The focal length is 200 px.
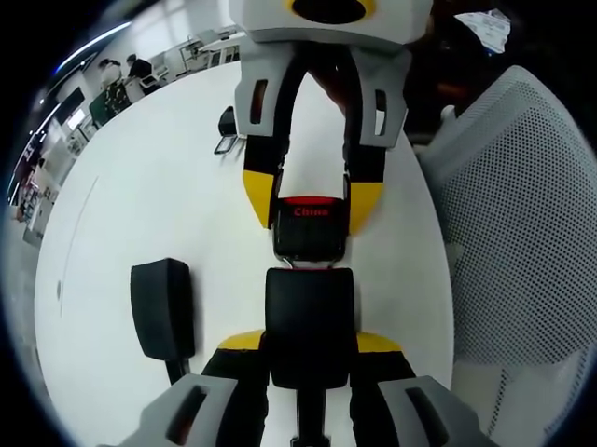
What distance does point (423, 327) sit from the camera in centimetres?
11.7

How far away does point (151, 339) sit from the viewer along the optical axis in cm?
9.3

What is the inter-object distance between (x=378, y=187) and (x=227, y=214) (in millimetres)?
120

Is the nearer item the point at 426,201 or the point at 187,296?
the point at 187,296

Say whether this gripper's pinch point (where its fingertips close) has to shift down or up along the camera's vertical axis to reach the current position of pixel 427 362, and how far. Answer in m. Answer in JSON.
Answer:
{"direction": "down", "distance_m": 0.037}

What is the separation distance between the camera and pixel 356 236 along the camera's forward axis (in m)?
0.15

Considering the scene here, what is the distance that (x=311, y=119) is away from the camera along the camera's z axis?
0.21 meters

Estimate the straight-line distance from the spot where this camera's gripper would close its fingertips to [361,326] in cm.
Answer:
3.4

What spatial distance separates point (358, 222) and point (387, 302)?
6.1 centimetres

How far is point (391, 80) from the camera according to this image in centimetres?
7.3

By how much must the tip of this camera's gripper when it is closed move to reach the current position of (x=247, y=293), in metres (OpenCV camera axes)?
(-0.046, -0.018, 0.016)

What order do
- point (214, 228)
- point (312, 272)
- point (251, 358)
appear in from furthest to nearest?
point (214, 228), point (312, 272), point (251, 358)

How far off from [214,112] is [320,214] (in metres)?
0.25

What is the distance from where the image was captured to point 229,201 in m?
0.16

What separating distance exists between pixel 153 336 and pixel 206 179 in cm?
15.1

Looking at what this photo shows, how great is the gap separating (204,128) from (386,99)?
23.4cm

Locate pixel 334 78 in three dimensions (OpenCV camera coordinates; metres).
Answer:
(0.018, -0.105, 0.100)

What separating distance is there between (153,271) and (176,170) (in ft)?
0.44

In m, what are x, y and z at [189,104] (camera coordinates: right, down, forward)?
(-0.215, -0.242, 0.254)

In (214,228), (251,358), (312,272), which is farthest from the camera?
(214,228)

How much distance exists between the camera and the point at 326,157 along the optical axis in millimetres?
179

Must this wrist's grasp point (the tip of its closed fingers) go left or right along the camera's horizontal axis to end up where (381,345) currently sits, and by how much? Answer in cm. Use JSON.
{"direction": "right", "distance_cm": 3.3}

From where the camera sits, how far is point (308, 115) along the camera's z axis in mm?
211

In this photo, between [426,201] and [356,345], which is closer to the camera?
[356,345]

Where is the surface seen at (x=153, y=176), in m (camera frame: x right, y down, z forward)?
(-0.192, -0.075, 0.184)

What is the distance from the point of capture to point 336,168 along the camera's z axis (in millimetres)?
174

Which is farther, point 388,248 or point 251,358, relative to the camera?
point 388,248
